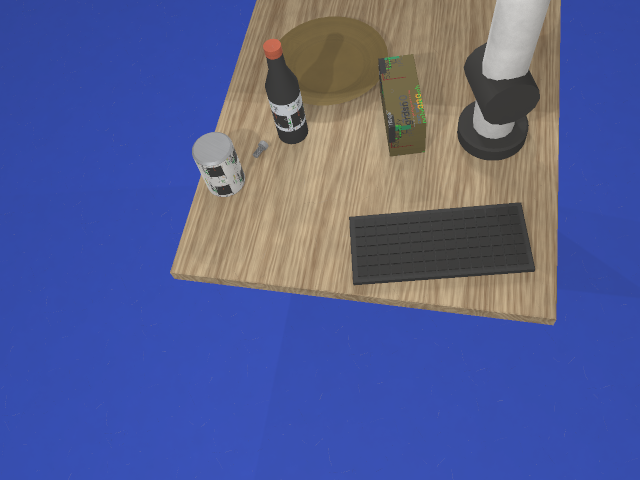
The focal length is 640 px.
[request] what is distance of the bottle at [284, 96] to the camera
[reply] About 113.6 cm.
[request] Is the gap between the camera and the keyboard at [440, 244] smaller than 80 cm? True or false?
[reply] False.
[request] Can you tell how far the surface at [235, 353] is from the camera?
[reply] About 206.6 cm.
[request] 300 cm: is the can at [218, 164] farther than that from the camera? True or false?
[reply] False.
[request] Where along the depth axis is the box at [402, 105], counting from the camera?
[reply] About 115.7 cm.
